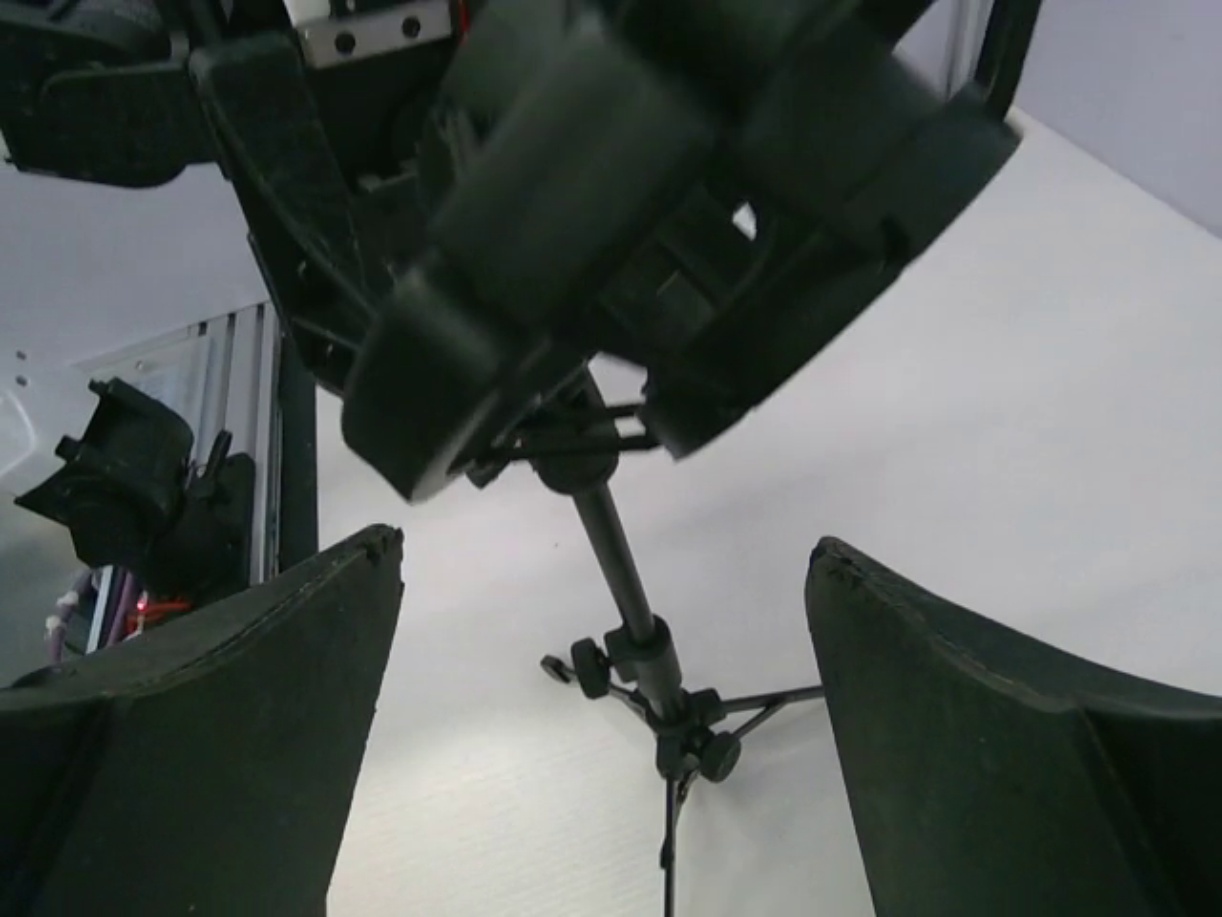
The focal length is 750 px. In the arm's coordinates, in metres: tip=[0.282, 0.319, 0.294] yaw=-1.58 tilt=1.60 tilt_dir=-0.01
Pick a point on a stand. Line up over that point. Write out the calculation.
Stand: pixel (638, 654)
Spot straight below the gripper: (705, 873)
Gap right in the image ≈ -0.008 m
Gap up in the image ≈ 0.036 m
Image right, in the arm's axes = (cos(yaw), sin(yaw)) = (cos(-1.58), sin(-1.58)) = (-0.009, -1.000)
Image up, in the arm's axes = (-sin(yaw), cos(yaw)) = (1.000, -0.009)
Move = gap right · image right + gap up · image up = -0.008 · (-0.009, -1.000) + 0.036 · (1.000, -0.009) = (0.036, 0.008) m
Goal = tip + move = (0.282, 0.319) + (0.036, 0.008) = (0.318, 0.327) m
Length of the move = √(0.036² + 0.008²) = 0.037 m
Lined up already (within 0.02 m)? 0.037 ≥ 0.02, so no
